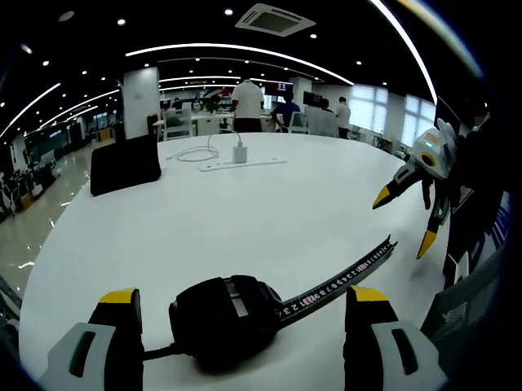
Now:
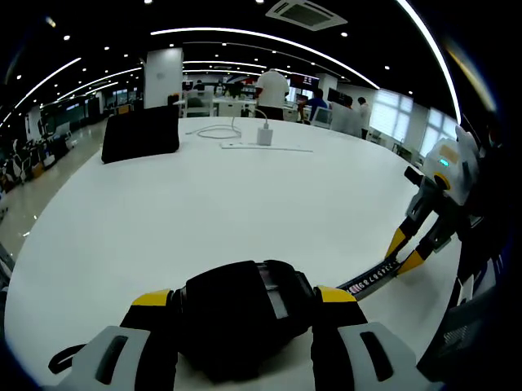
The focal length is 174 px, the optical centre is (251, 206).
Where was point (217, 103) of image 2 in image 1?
[195, 120]
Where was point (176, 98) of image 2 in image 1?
[155, 119]
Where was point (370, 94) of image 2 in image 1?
[345, 91]
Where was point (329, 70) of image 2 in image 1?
[303, 73]
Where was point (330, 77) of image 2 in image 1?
[304, 80]
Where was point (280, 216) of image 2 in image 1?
[257, 231]
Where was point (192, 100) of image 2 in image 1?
[170, 119]
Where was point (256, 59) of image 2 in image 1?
[230, 71]
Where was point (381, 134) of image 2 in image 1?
[360, 129]
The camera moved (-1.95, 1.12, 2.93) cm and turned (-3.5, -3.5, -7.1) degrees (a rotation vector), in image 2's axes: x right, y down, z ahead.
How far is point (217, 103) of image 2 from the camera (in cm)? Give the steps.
Same point in image 1: (195, 120)
Lens distortion: too large to triangulate
Estimated depth: about 272.6 cm
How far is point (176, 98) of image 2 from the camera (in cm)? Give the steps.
Same point in image 1: (155, 119)
Lens distortion: too large to triangulate
Estimated depth: about 430.6 cm
